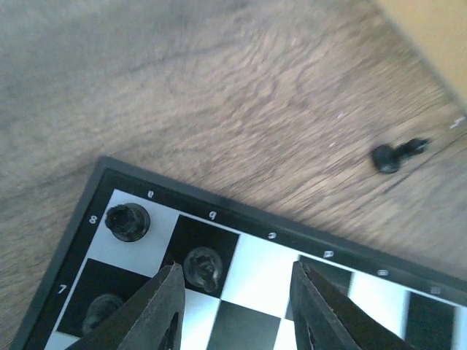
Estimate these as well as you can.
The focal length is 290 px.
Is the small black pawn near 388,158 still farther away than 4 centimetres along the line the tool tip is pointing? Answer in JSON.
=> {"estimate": true}
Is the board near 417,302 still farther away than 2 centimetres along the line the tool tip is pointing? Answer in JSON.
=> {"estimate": true}
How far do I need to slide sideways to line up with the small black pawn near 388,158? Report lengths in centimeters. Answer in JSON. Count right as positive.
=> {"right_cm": 9.4}
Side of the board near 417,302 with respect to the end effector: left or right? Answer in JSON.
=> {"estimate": "right"}
